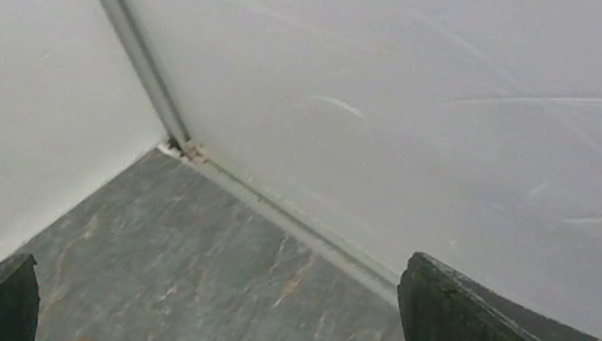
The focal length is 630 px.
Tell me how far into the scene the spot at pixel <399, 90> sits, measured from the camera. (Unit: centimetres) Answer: 43.3 centimetres.
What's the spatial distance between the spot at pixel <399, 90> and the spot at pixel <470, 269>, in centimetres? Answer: 15.9 centimetres.
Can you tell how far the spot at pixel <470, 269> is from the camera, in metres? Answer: 0.499 metres.
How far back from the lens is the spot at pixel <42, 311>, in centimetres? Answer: 65.0 centimetres.
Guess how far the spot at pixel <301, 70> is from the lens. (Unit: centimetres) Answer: 51.6 centimetres.
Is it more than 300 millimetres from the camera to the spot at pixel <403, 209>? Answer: Yes.
